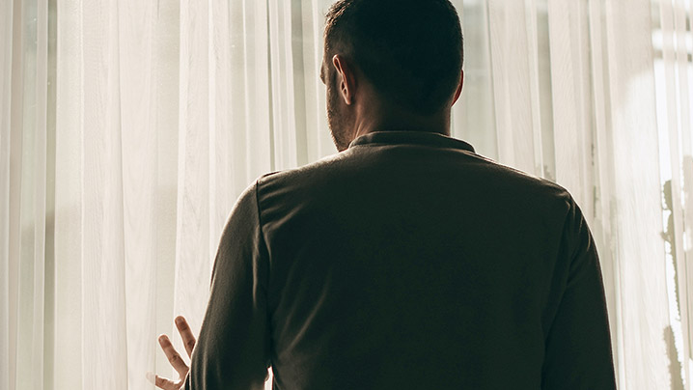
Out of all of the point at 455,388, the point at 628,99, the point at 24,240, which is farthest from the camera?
the point at 628,99

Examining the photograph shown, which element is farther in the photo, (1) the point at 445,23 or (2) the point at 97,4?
(2) the point at 97,4

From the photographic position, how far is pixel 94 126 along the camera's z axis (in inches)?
69.6

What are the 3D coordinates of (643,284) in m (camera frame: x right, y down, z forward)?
(0.60, 0.19, 2.00)

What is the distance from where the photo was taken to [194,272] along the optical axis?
176 centimetres

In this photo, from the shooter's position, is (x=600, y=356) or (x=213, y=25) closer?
(x=600, y=356)

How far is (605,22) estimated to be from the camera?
214 centimetres

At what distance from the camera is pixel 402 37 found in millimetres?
1024

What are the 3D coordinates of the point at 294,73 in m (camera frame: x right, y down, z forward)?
(-0.11, -0.25, 1.94)

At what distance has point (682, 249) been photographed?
205 cm

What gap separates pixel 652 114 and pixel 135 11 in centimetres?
111

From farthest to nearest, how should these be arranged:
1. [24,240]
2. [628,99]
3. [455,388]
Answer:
[628,99] > [24,240] > [455,388]

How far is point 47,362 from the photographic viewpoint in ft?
5.57

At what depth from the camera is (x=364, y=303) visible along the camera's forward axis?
915 mm

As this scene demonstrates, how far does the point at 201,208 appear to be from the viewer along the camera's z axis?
1.79 metres

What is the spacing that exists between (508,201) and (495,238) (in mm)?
49

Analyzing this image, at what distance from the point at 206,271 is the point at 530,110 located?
29.9 inches

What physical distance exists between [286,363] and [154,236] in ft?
2.94

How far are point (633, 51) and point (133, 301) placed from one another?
1.20 meters

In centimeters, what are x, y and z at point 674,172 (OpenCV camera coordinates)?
(69, -4, 210)

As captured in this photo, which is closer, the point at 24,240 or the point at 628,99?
the point at 24,240

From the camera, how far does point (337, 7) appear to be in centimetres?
108

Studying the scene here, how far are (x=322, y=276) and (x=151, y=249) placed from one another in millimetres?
902
